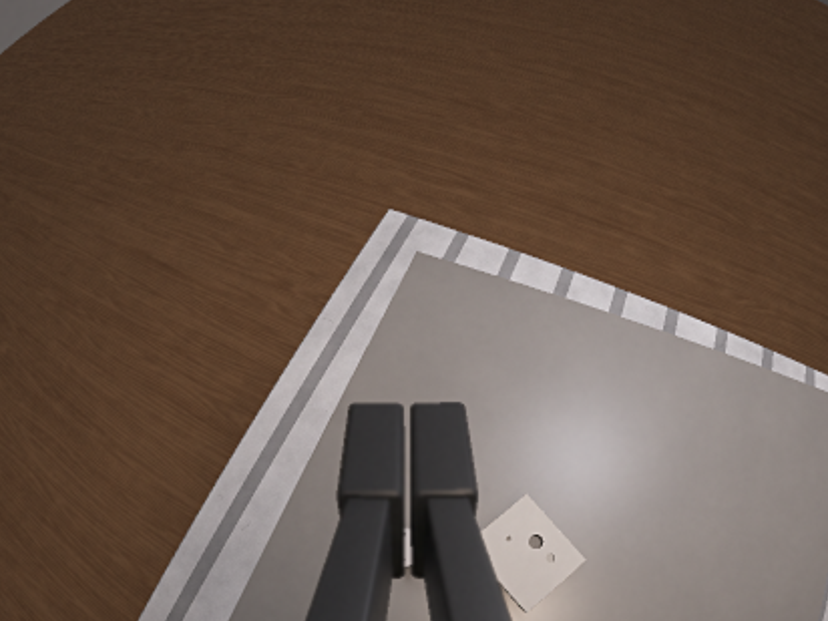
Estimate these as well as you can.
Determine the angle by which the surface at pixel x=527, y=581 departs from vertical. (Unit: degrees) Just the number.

90

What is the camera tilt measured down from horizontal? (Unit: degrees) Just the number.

58

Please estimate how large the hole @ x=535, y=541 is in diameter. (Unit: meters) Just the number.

0.012

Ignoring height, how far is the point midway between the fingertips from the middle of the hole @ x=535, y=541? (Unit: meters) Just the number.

0.081

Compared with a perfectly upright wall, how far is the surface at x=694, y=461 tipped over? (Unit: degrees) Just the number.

90

